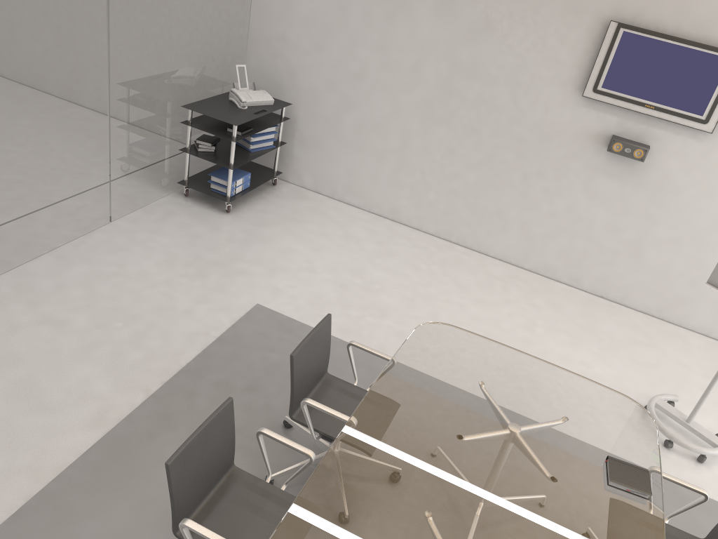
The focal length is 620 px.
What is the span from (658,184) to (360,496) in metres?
4.02

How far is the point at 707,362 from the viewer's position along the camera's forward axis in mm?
5114

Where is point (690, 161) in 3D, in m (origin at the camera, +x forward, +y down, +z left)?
(4.98, -0.86, -2.65)

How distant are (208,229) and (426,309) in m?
2.00

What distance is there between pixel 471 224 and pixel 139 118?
3092 mm

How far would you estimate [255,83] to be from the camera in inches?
245

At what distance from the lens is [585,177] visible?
17.5ft

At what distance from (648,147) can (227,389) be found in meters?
3.77

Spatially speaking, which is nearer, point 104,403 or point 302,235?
point 104,403

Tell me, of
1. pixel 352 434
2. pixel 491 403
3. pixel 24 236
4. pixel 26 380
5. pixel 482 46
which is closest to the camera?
pixel 352 434

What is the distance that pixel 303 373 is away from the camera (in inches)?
121

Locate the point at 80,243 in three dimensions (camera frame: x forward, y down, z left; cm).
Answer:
(481, -20, 215)

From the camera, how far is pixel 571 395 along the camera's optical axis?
3.19 m

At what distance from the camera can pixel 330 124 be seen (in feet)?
20.0

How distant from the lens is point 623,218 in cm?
536

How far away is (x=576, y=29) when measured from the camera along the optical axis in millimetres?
4910

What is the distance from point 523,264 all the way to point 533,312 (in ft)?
2.51

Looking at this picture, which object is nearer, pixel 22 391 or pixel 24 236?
pixel 22 391

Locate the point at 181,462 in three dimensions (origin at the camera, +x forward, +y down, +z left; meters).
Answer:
(2.34, 0.73, 0.67)

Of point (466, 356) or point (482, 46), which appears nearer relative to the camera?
point (466, 356)

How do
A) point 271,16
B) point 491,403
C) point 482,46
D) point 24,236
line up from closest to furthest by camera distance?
point 491,403
point 24,236
point 482,46
point 271,16

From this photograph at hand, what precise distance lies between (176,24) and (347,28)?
151 cm

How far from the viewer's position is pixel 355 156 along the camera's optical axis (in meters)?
6.12
